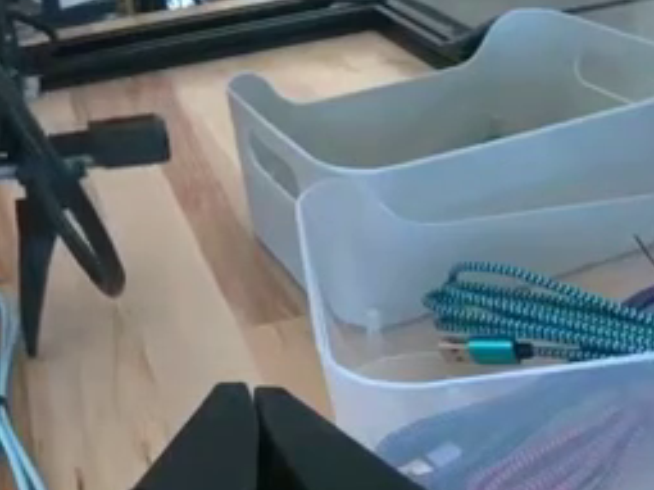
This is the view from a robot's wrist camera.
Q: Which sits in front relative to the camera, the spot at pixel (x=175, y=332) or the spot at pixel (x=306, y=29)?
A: The spot at pixel (x=175, y=332).
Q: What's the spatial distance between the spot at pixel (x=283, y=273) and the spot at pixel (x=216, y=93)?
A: 25.5 cm.
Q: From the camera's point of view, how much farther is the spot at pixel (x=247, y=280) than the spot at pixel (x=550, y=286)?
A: 8.7 cm.
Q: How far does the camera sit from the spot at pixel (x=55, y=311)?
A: 39.2 cm.
